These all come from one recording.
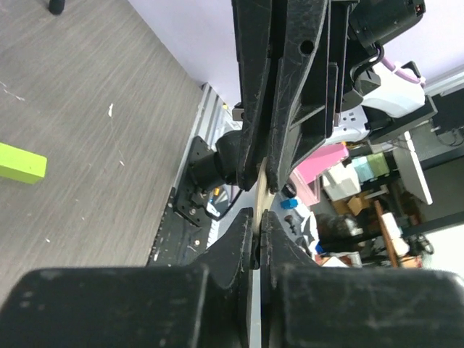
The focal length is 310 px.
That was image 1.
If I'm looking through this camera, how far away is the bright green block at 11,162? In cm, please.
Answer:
33.0
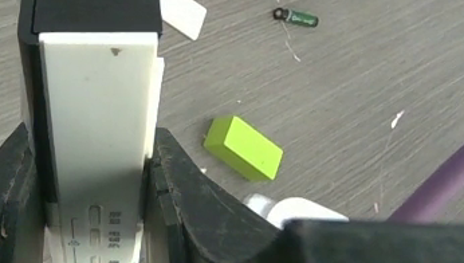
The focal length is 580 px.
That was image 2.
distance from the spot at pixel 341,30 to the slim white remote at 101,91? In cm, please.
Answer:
47.7
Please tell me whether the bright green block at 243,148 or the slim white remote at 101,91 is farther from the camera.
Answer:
bright green block
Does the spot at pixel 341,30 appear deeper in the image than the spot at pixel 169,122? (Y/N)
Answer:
Y.
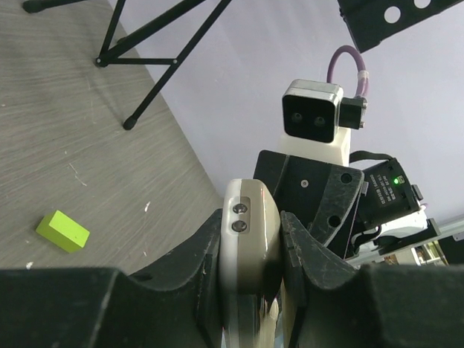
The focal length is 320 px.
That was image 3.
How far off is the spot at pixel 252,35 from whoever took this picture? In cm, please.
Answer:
74.1
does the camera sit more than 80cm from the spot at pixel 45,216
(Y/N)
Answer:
N.
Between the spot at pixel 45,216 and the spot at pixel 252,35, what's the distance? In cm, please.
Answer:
57.3
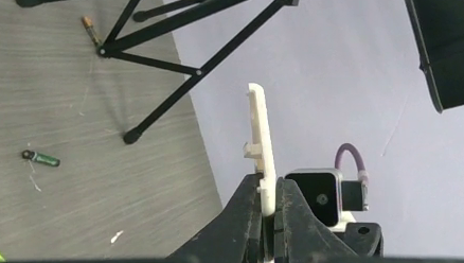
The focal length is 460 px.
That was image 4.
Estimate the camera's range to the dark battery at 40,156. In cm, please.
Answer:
54.3
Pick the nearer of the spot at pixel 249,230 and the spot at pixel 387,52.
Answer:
spot at pixel 249,230
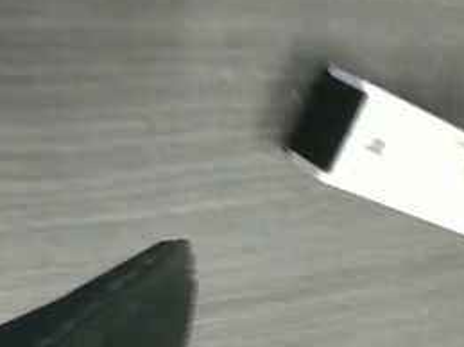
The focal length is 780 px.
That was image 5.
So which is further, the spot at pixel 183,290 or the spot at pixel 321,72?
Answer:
spot at pixel 321,72
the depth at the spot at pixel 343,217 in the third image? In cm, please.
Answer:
20.9
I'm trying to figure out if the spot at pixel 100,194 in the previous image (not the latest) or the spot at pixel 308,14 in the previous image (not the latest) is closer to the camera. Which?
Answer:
spot at pixel 100,194 in the previous image (not the latest)
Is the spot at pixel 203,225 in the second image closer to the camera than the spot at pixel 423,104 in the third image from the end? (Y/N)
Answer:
Y.
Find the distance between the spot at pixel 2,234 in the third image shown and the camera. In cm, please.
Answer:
36.0
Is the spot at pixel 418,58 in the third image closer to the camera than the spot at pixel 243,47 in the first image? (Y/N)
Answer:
N.
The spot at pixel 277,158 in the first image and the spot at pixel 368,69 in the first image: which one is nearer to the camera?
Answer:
spot at pixel 277,158 in the first image
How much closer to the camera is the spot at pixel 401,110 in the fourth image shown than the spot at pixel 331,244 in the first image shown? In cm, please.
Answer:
245.2
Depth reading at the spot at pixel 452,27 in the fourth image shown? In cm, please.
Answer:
46.1
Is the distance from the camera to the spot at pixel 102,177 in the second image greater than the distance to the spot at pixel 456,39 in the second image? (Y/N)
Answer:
N.
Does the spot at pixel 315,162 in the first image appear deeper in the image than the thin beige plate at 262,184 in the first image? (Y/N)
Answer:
Y.
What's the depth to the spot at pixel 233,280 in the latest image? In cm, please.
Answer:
23.6
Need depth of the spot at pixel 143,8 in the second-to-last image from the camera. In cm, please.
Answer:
81.8
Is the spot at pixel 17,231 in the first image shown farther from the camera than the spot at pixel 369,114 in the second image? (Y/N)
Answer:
N.
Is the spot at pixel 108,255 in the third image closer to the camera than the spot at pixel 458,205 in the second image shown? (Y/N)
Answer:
Y.
